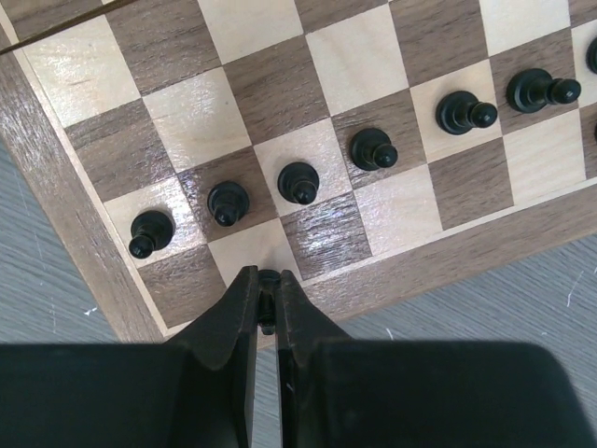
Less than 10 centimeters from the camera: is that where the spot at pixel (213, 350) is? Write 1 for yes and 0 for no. 1
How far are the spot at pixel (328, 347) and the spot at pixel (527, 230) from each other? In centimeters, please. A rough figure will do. 17 centimeters
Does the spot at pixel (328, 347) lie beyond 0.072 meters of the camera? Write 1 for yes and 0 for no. 0
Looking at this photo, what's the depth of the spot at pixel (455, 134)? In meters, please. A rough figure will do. 0.15 meters
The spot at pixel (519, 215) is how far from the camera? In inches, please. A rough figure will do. 7 inches
